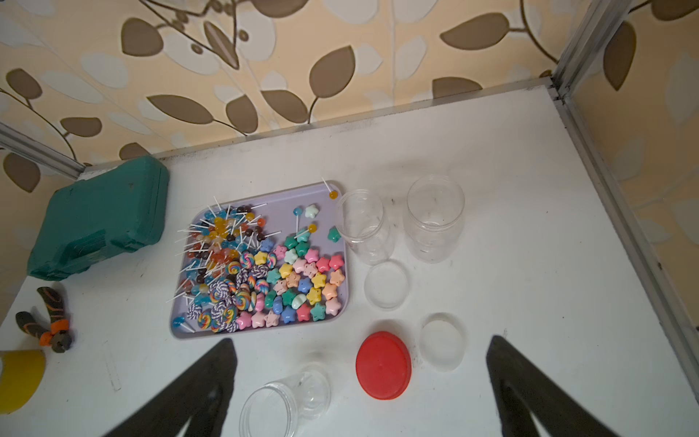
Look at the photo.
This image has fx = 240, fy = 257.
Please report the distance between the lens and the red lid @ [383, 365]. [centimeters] 30.1
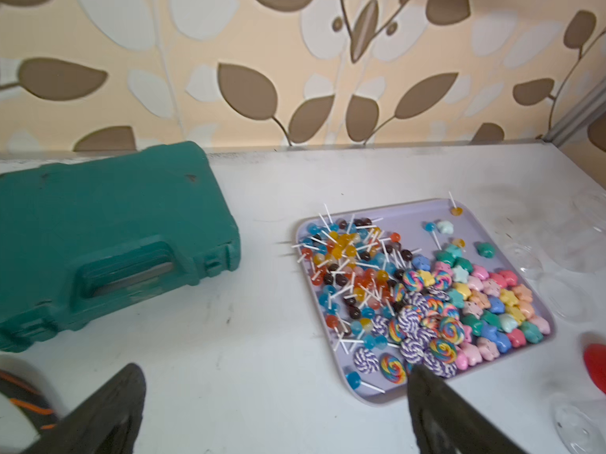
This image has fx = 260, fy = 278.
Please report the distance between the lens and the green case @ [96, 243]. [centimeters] 25.0
